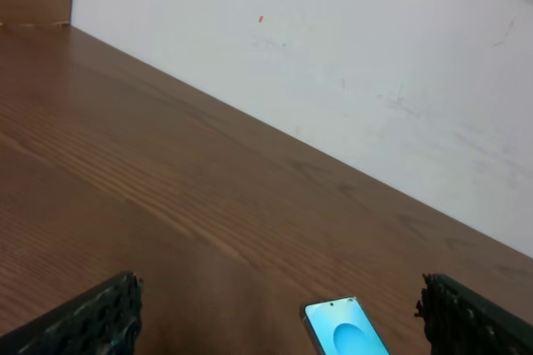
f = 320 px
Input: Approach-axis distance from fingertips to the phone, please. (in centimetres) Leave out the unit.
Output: 12.5
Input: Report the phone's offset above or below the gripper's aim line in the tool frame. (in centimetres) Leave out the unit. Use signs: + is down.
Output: +18.2
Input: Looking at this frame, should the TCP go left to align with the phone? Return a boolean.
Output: False
